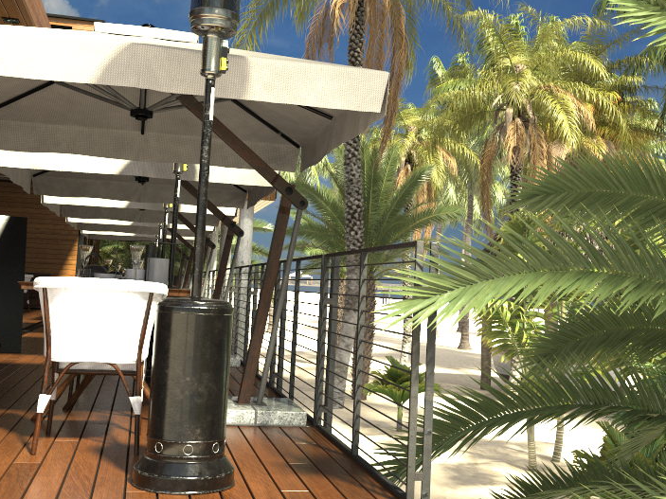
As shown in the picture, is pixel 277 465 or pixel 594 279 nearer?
pixel 594 279

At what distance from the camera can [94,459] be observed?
147 inches

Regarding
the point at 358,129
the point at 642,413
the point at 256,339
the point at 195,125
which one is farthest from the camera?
the point at 195,125

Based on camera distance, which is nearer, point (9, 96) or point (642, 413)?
point (642, 413)

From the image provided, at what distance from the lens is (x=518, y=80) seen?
2026cm

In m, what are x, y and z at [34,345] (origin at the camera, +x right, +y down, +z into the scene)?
(-3.37, 1.07, 9.57)

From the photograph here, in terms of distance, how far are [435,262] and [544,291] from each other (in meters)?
0.43

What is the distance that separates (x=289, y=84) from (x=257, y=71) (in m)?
0.17

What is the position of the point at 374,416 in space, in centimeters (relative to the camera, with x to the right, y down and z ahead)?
(88, 349, 1789)

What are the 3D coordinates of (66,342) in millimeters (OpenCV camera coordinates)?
(-1202, 417, 3829)

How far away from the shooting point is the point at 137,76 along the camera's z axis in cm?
384

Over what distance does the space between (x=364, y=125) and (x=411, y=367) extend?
69.6 inches

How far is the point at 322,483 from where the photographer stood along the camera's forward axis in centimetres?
349

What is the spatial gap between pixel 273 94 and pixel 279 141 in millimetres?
2372

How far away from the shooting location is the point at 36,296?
63.5 feet

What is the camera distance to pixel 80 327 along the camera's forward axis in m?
3.82

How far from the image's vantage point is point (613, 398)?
365 centimetres

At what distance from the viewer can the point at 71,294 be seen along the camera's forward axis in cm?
378

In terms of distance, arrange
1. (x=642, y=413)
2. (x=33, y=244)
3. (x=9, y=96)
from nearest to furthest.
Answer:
1. (x=642, y=413)
2. (x=9, y=96)
3. (x=33, y=244)

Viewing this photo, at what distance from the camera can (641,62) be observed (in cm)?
2676

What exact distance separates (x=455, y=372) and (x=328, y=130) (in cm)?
2546

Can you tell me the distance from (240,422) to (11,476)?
1.62m

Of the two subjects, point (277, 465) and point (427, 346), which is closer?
point (427, 346)
